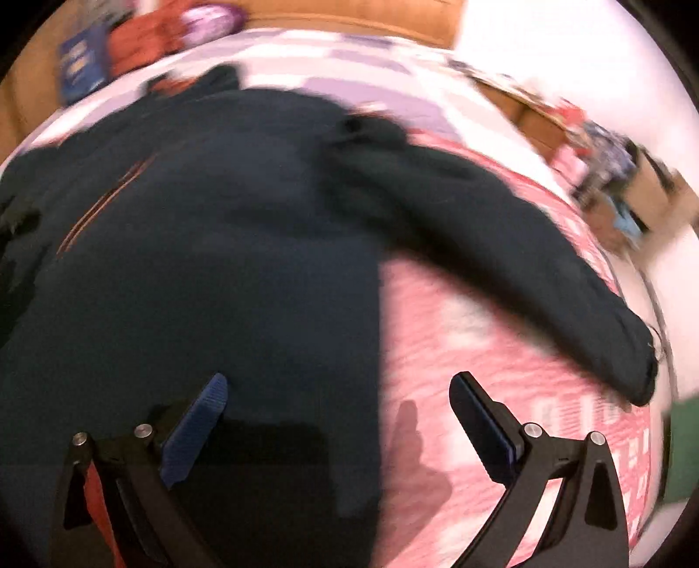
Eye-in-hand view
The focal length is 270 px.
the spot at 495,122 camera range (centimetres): 53
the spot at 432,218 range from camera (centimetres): 17
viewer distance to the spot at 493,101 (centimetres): 109
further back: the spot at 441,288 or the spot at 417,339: spot at 441,288
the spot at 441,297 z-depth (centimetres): 17
